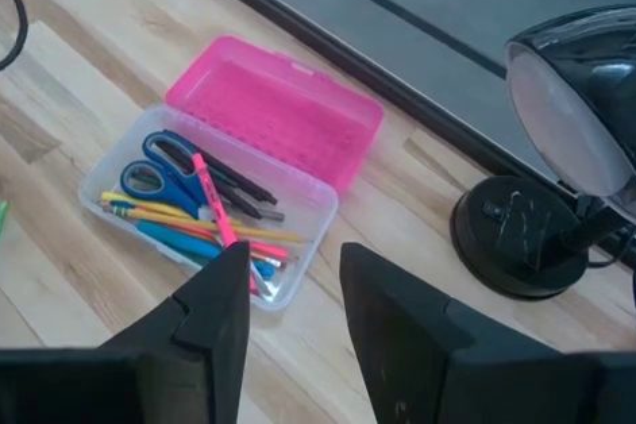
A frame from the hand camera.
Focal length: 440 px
For a grab at the centre of this view, which way would the grab be too far relative to the black lamp at pixel (597, 61), left or right?
Answer: left
Which side should I shove the black lamp at pixel (597, 61) from, left or right, so it slides out of the frame across the more distant side edge?
Answer: right
